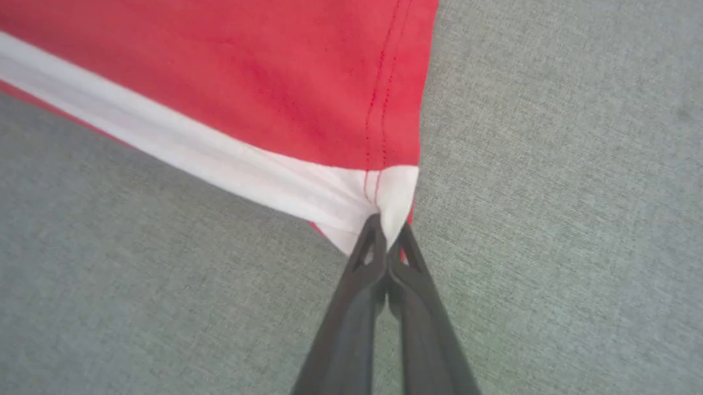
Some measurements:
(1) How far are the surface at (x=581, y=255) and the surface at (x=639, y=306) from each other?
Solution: 30 mm
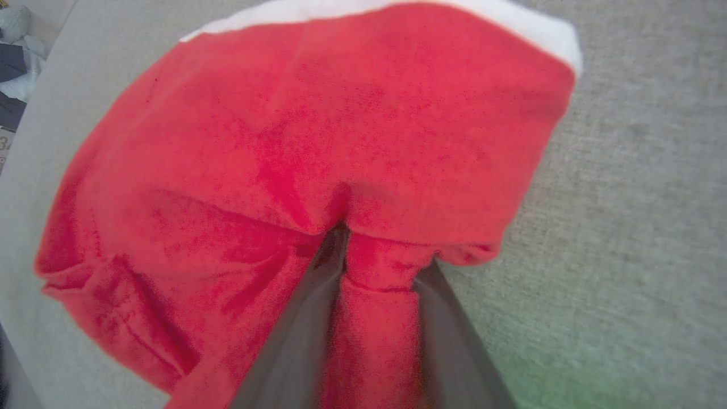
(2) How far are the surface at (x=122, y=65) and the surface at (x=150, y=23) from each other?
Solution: 33 mm
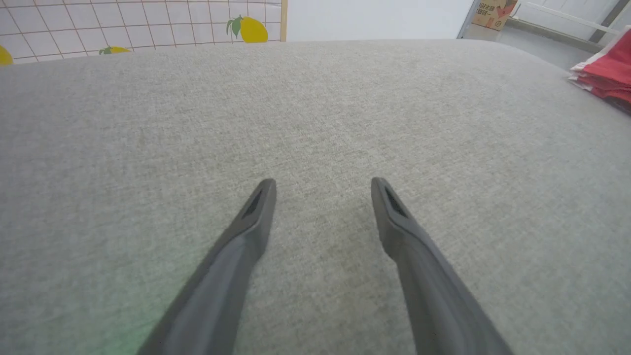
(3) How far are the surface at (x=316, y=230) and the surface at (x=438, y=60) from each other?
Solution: 386 mm
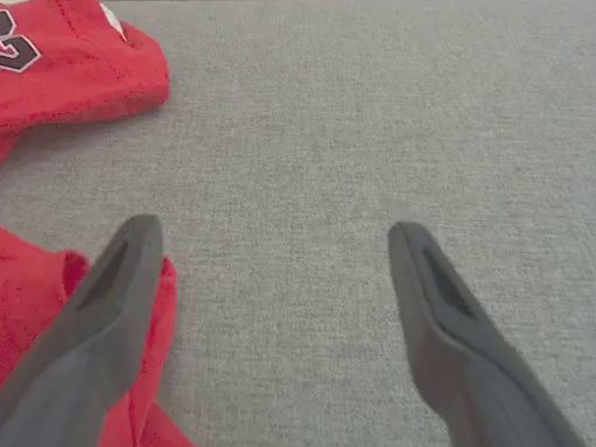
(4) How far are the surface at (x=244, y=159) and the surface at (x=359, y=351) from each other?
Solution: 89 mm
